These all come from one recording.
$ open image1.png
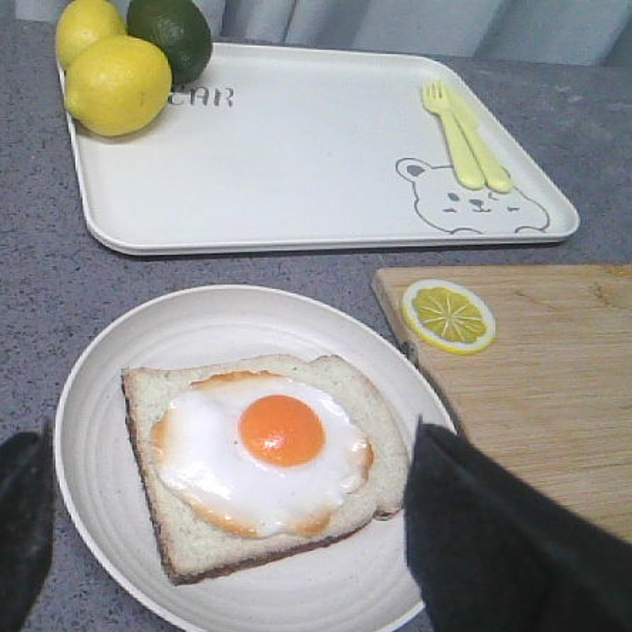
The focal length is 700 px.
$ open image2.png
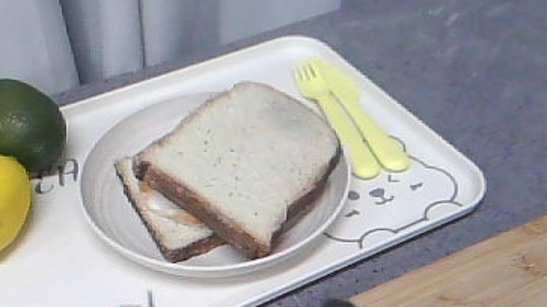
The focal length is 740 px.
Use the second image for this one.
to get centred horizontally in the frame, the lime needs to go right.
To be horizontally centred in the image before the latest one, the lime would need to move right.
